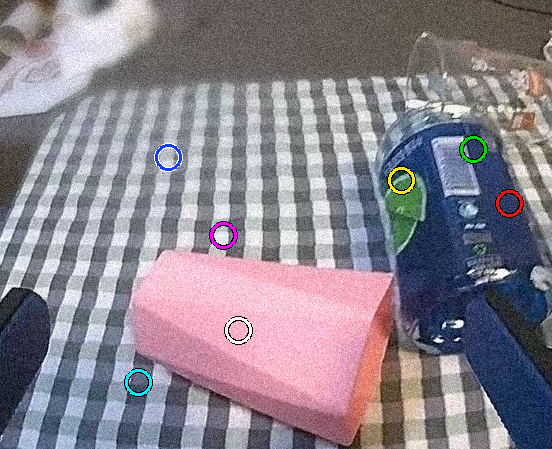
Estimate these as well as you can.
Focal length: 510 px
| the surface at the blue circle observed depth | 32.2 cm |
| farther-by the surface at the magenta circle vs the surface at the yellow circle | 4.6 cm |
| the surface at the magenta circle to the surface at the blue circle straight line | 7.6 cm |
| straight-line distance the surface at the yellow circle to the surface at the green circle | 3.7 cm |
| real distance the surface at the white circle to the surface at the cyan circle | 7.5 cm |
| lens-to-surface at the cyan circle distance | 22.3 cm |
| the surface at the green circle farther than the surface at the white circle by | 3.8 cm |
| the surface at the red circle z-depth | 20.0 cm |
